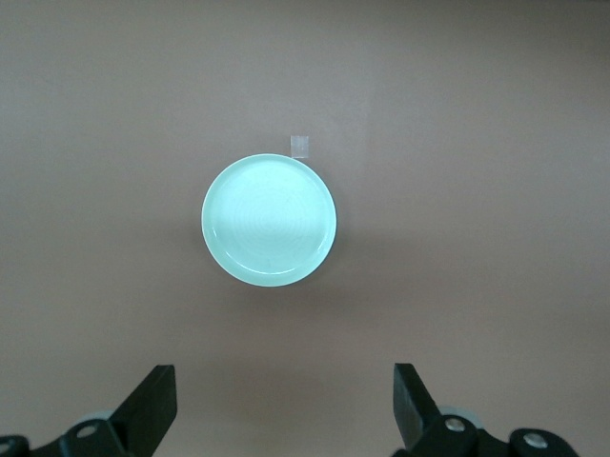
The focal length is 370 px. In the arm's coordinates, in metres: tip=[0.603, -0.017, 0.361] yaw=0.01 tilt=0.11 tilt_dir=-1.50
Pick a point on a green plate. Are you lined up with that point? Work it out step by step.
Green plate: pixel (269, 218)
Going straight down, the gripper lands at: (299, 226)
Gap right in the picture ~ -0.043 m
Gap up in the picture ~ 0.012 m
Picture right, in the arm's axes = (cos(yaw), sin(yaw)) = (cos(0.01), sin(0.01)) = (1.000, 0.010)
Picture up, in the arm's axes = (-sin(yaw), cos(yaw)) = (-0.010, 1.000)
Move = gap right * picture right + gap up * picture up = -0.043 * (1.000, 0.010) + 0.012 * (-0.010, 1.000) = (-0.043, 0.012) m
Target = tip + move = (0.603, -0.017) + (-0.043, 0.012) = (0.560, -0.005) m
Length of the move = sqrt((-0.043)**2 + 0.012**2) = 0.045 m
Lined up (within 0.02 m)? 0.045 >= 0.02, so no
